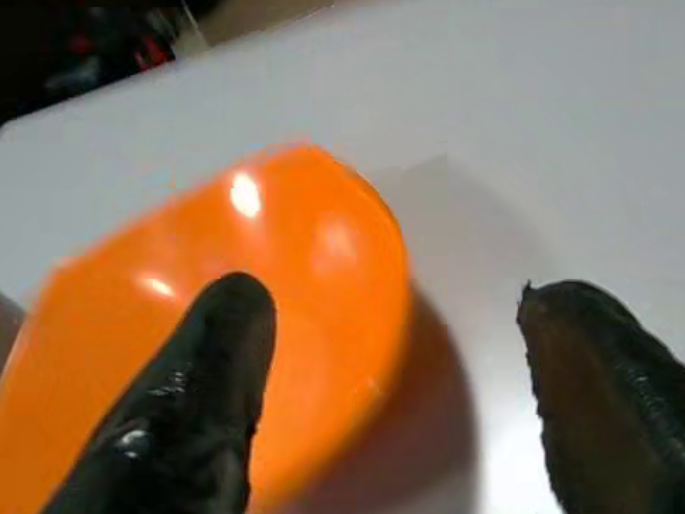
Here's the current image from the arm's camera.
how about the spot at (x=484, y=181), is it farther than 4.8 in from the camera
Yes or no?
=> Yes
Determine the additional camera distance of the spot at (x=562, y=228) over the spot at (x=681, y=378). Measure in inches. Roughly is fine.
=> It's 8 in deeper.
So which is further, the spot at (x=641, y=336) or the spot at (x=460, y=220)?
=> I think the spot at (x=460, y=220).
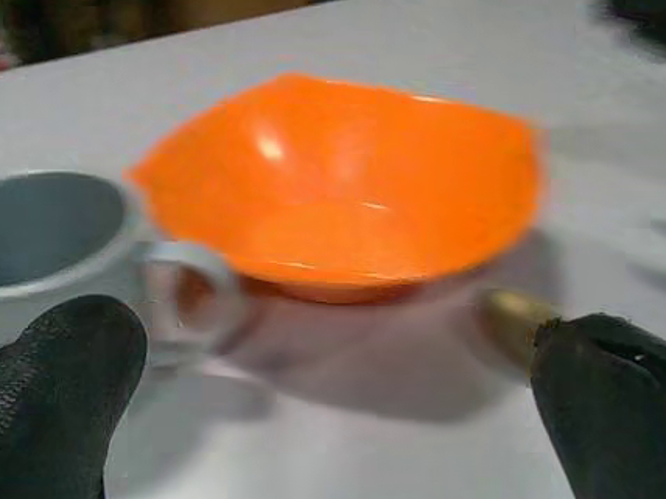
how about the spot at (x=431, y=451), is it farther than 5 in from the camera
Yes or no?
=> Yes
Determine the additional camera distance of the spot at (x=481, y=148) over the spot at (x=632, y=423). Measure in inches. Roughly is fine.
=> It's 11 in deeper.
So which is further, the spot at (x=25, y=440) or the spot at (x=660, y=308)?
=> I think the spot at (x=660, y=308).
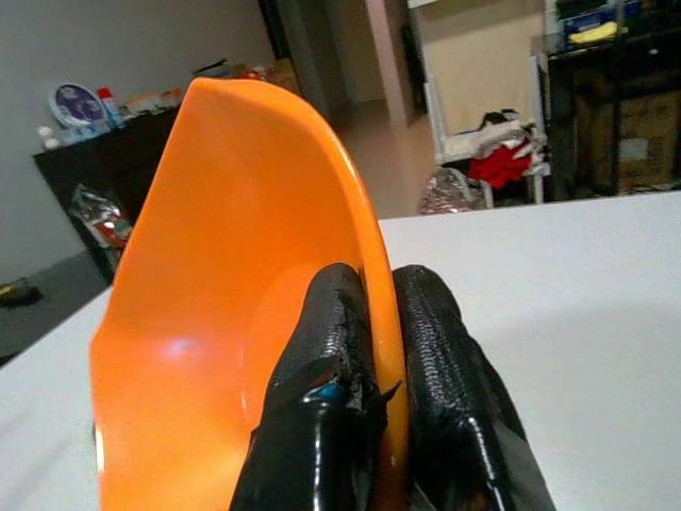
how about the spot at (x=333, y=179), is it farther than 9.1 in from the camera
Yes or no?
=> No
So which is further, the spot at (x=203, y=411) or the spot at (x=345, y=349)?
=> I think the spot at (x=203, y=411).
